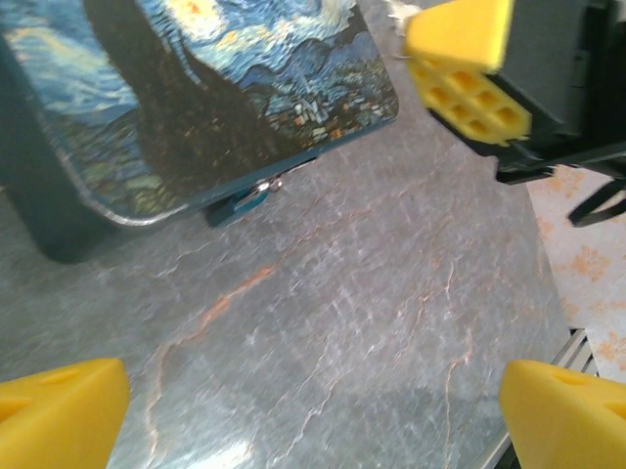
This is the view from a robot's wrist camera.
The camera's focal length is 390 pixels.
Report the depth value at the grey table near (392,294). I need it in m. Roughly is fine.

0.29 m

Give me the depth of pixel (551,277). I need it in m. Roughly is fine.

0.58 m

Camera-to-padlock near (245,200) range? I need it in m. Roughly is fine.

0.18 m

